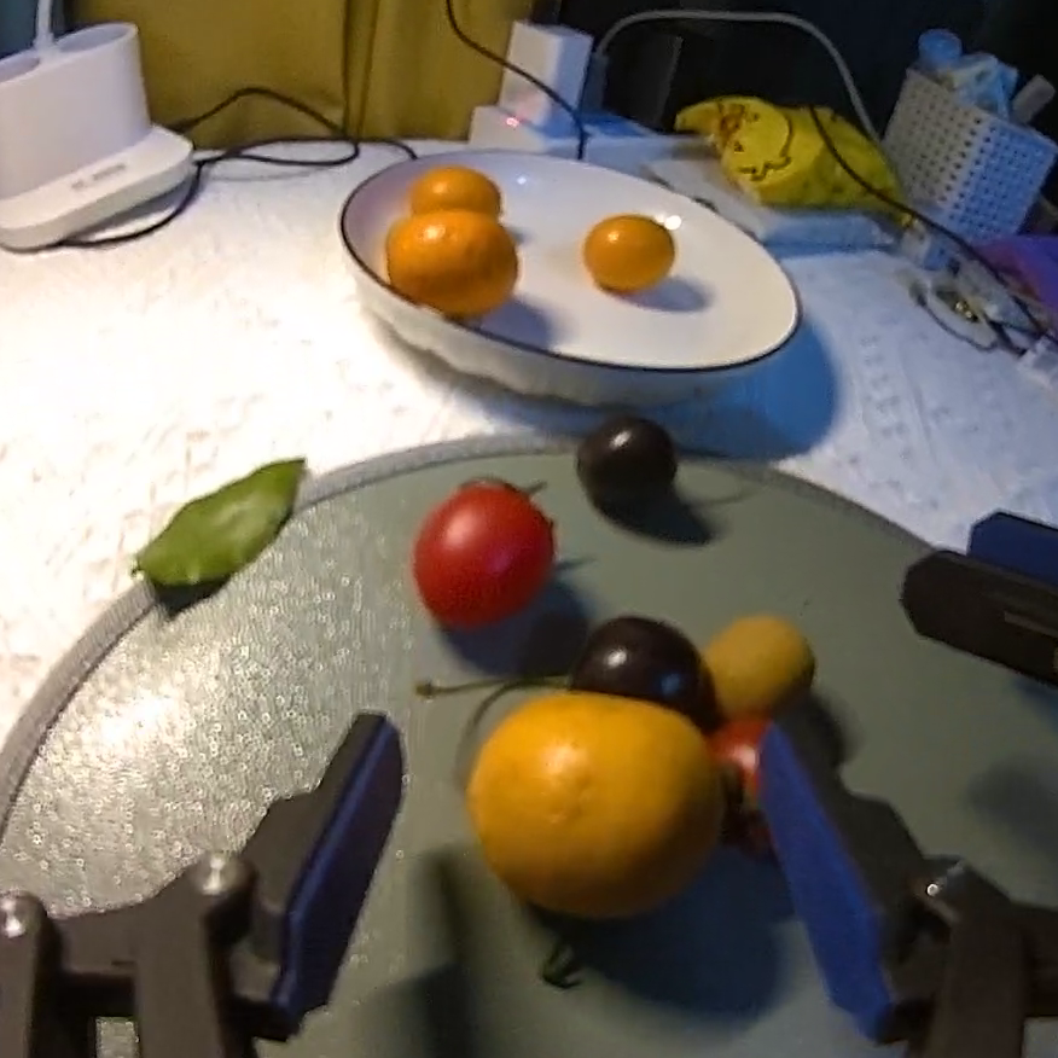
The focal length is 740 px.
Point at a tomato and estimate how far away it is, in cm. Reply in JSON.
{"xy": [482, 556], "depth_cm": 15.3}
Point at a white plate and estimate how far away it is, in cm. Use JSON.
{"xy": [724, 310], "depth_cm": 29.3}
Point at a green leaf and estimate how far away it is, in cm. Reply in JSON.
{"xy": [233, 523], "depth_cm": 17.1}
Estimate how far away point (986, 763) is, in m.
0.175
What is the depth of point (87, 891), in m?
0.105
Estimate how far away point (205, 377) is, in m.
0.208
